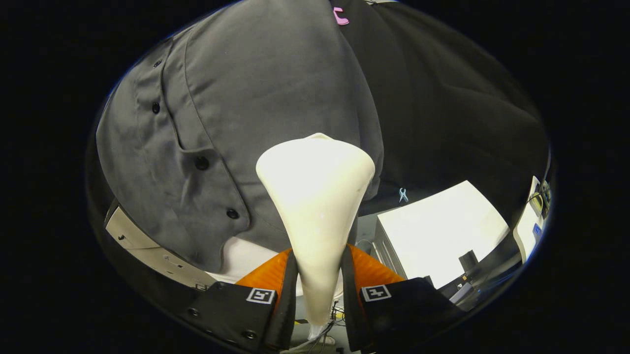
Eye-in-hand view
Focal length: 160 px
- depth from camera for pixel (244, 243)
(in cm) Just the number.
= 20.8
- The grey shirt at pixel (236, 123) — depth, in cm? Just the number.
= 12.5
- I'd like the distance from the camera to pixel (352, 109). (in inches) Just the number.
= 5.5
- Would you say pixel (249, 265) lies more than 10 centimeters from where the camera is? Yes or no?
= yes
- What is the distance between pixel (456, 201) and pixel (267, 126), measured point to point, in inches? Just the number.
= 31.2
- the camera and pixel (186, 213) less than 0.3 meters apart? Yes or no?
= yes
